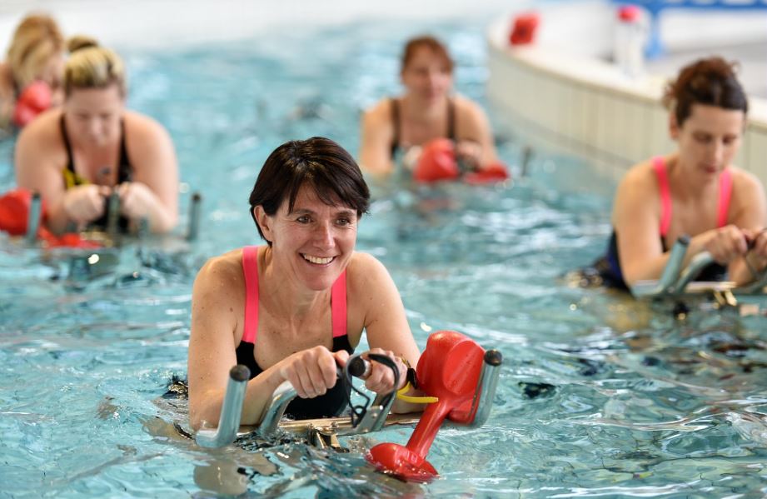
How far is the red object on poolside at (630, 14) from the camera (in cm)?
726.6
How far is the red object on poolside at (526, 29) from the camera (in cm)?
884.4
